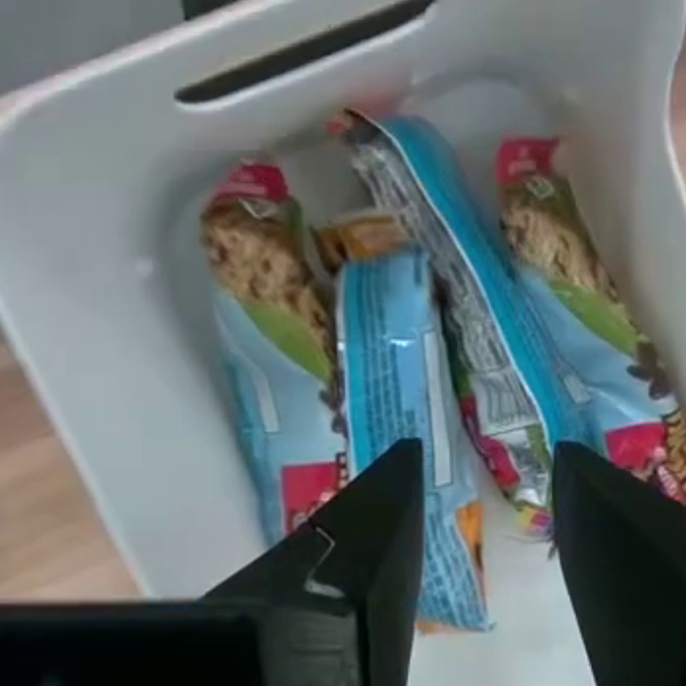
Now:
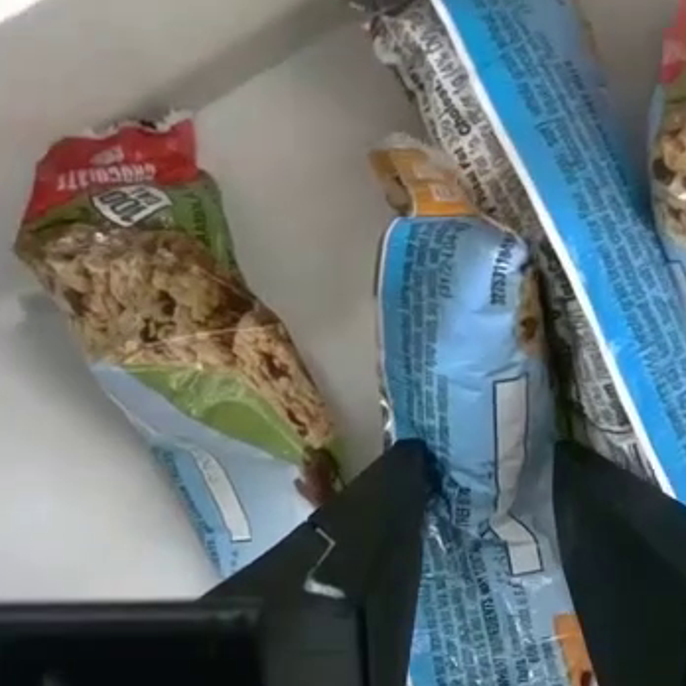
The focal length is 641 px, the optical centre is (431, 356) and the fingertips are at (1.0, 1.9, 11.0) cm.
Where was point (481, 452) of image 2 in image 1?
[418, 383]
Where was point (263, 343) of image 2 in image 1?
[313, 305]
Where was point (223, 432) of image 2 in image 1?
[283, 352]
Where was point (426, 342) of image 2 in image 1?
[378, 322]
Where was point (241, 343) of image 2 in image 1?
[302, 302]
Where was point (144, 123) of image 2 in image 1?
[264, 162]
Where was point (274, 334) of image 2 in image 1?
[320, 301]
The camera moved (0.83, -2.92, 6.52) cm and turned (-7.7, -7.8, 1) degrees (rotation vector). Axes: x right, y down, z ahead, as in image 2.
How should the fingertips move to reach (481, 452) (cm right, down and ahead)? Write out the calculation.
Same point in image 1: (418, 383)
Lens distortion: small
With the camera's turn undone = (418, 383) rotated by (7.7, 7.8, -1) degrees = (506, 296)
Parallax in y = 296 − 452 = -156 px
Pixels from centre = 296 − 356 = -60 px
Depth = (focal length × move down − pixels from centre × move ahead) / parallax = (641 × (-2.92) − (-60) × 6.52) / (-156) = (-1871.72 − (-391.2)) / (-156) = -1480.52 / (-156) = 9.5 cm
Right of the camera = (x − centre x) × depth / focal length = (481 − 431) × 9.5 / 641 = 0.7 cm
Down from the camera = (y − centre y) × depth / focal length = (452 − 356) × 9.5 / 641 = 1.4 cm
From the fingertips = (right, down, depth) − fingertips = (0.7, 1.4, 9.5) − (1.0, 1.9, 11.0) = (-0.3, -0.5, -1.5) cm
Would closing now pinch that exact spot? yes
